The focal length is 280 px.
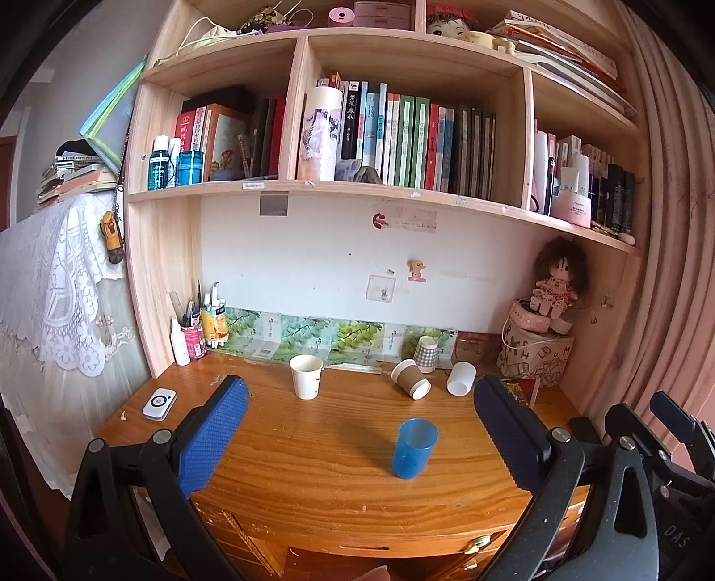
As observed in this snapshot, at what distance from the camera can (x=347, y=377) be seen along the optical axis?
68.4cm

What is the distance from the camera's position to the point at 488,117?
1.439 ft

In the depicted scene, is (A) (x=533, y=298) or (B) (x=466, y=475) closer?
(B) (x=466, y=475)

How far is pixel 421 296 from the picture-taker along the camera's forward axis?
0.740 meters

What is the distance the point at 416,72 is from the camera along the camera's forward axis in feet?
1.335

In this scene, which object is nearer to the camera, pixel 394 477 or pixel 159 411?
pixel 394 477

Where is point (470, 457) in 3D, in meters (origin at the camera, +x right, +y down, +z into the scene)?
(0.219, 0.310, 0.440)

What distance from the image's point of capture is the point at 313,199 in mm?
675

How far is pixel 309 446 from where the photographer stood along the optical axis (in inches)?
17.99

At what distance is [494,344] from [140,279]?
98.3cm

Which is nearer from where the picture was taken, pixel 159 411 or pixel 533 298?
pixel 159 411

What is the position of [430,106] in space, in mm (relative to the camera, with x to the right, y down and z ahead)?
(146, -393, 448)

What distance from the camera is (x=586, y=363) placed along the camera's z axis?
0.538 meters

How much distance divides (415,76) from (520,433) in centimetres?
62.2

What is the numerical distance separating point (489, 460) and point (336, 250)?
24.29 inches

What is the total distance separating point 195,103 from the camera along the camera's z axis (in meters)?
0.466

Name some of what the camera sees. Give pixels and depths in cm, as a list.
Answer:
- blue plastic cup [414, 448]: 35.8 cm
- white paper cup [306, 376]: 55.8 cm
- brown paper cup [411, 378]: 61.5 cm
- wooden desk [313, 469]: 40.4 cm
- doll [557, 286]: 60.4 cm
- white plastic cup [461, 378]: 62.1 cm

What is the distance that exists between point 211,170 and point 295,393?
566mm
